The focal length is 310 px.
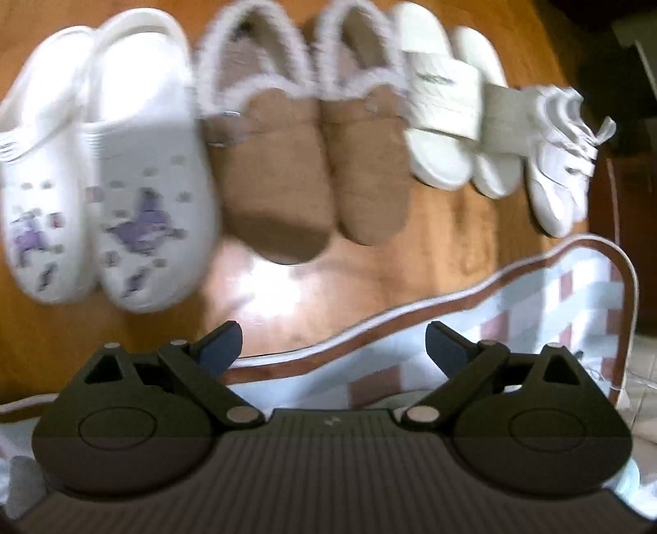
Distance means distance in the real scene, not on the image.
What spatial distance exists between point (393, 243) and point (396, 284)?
51 millimetres

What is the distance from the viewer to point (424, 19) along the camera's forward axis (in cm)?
31.0

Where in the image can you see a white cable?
(616, 222)

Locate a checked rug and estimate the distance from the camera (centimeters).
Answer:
(534,296), 48.1 centimeters

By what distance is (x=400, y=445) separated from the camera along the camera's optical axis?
0.162ft

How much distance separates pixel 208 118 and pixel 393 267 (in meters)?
0.260

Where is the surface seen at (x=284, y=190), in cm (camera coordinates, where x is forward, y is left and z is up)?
(25.0, 4.6, 5.3)

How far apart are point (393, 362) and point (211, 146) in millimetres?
320

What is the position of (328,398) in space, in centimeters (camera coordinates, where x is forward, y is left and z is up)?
(33.2, 1.1, -17.4)

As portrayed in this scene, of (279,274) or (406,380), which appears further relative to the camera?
(406,380)

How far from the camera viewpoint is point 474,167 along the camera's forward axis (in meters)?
0.382

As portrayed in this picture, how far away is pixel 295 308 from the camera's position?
0.315 meters

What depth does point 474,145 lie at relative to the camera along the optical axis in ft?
1.215

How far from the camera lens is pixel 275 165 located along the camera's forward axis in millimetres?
241

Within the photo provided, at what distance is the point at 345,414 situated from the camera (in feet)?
0.198

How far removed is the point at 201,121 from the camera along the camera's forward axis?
0.214 metres

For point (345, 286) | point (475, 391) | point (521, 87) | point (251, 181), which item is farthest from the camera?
point (521, 87)

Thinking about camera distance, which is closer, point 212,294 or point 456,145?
point 212,294

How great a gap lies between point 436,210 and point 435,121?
119 mm
